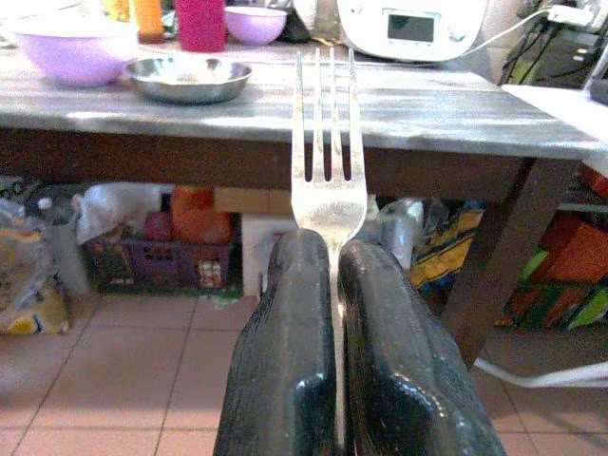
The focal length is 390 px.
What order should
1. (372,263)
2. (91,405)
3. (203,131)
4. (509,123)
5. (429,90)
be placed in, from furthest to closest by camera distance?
(91,405), (429,90), (509,123), (203,131), (372,263)

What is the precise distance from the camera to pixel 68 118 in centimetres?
39.0

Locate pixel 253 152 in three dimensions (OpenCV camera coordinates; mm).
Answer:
(-60, -82, 429)

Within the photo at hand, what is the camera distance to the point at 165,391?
0.918m

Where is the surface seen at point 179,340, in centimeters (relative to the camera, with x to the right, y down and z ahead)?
(-34.5, 30.9, 103.4)

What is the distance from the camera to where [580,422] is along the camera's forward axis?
2.968 feet

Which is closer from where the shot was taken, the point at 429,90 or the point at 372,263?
the point at 372,263

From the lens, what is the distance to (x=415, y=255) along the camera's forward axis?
989mm

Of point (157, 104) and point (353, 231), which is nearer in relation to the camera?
point (353, 231)

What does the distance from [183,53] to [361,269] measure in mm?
734

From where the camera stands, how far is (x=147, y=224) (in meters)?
1.043

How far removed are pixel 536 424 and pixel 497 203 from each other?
677 millimetres

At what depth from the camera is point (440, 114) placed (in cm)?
49.2

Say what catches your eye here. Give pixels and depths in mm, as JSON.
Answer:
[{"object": "upright fork", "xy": [329, 201], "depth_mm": 118}]

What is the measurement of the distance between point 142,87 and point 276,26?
1.579 ft

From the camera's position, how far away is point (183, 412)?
885mm

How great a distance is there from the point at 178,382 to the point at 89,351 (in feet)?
0.839

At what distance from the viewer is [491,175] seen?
467 mm
